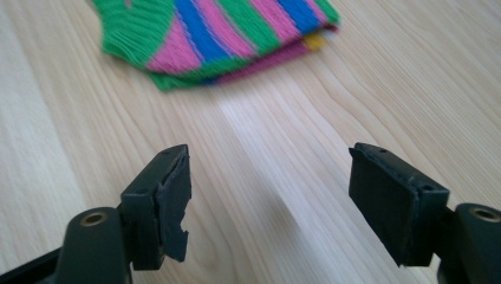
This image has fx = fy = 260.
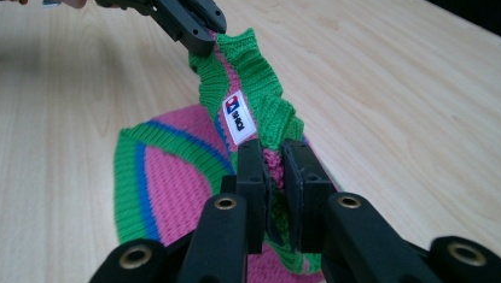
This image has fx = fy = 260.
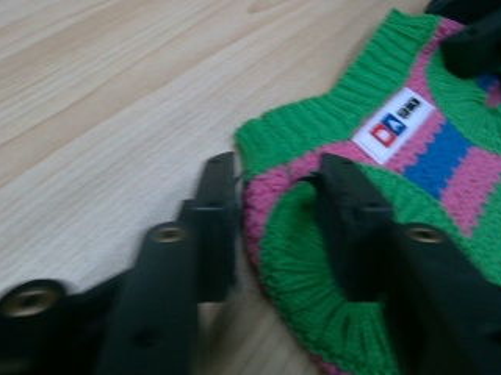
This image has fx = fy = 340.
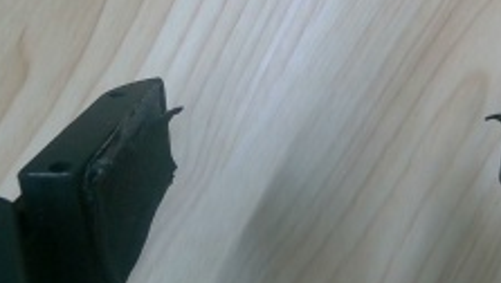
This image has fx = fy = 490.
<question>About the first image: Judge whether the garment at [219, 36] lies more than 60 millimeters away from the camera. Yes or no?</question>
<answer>Yes.</answer>
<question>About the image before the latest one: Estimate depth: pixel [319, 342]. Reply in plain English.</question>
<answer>Maybe 83 millimeters.</answer>
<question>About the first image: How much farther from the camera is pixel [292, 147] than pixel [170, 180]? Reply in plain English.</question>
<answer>Close to 74 millimeters.</answer>
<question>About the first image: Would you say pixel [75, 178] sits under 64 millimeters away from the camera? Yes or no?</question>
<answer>No.</answer>
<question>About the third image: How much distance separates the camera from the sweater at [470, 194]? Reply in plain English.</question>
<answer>I'd say 107 millimeters.</answer>
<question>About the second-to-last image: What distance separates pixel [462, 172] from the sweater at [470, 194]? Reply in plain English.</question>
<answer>It's about 8 millimeters.</answer>
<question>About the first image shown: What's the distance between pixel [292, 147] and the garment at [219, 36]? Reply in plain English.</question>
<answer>Around 79 millimeters.</answer>
